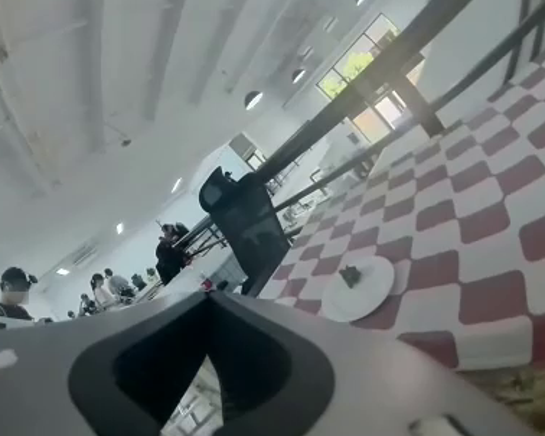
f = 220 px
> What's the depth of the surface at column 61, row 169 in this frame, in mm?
Somewhere near 2664 millimeters.
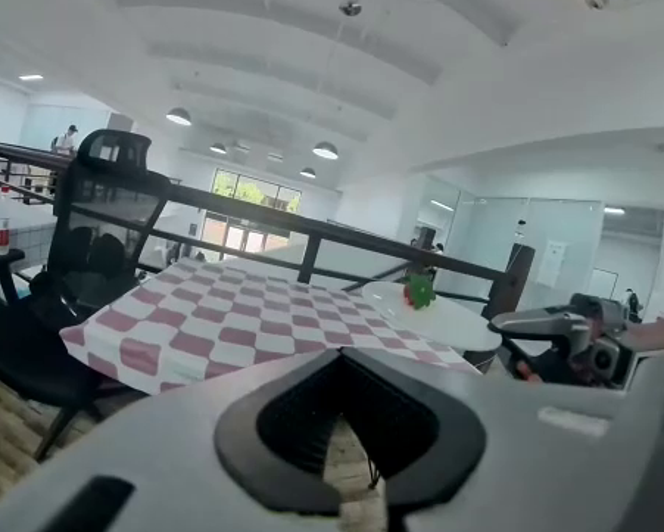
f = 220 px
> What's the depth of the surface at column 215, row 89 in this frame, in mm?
Somewhere near 3679 millimeters.
